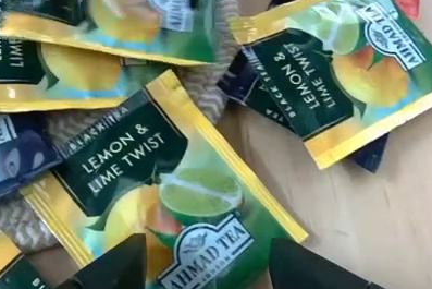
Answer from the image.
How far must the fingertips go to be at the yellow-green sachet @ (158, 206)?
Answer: roughly 1.0 inches
